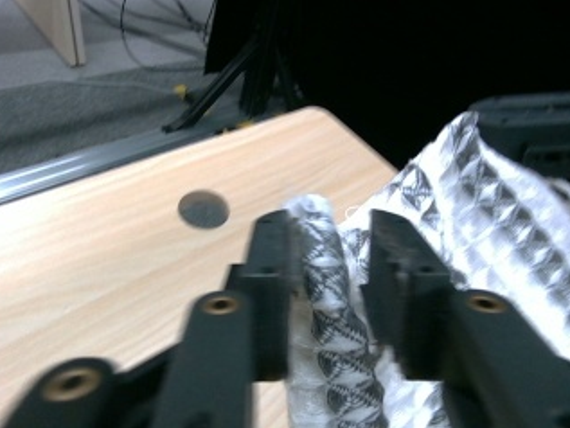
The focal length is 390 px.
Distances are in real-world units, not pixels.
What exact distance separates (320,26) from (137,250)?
1130mm

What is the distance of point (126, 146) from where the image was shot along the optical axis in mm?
1268

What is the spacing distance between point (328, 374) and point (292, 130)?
423 mm

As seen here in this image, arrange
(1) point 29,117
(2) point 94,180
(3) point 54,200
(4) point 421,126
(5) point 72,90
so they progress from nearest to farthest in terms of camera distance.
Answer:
(3) point 54,200 < (2) point 94,180 < (4) point 421,126 < (1) point 29,117 < (5) point 72,90

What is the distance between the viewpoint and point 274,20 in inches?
48.58

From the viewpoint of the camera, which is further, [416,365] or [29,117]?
[29,117]

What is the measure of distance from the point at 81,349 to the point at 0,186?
3.308 ft

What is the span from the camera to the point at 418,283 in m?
0.075

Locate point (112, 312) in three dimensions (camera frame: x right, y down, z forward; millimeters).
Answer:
(-130, 74, 300)

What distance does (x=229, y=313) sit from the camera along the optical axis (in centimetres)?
6.9

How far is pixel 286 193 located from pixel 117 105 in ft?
3.885

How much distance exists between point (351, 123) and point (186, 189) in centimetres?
98.8

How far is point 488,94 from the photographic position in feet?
3.112

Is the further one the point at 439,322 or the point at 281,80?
the point at 281,80

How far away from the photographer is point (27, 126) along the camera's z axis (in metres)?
1.225

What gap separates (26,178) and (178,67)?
781 mm

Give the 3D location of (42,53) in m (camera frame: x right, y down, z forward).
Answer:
(-0.893, -0.593, 1.463)

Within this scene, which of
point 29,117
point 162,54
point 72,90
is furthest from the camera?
point 162,54

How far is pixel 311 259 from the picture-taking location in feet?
0.380

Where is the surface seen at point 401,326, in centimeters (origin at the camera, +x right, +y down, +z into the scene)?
(2.4, 2.3, 7.8)

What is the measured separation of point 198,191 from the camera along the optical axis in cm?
39.8

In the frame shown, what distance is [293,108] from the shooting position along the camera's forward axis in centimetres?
143.9

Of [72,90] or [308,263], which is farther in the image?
[72,90]
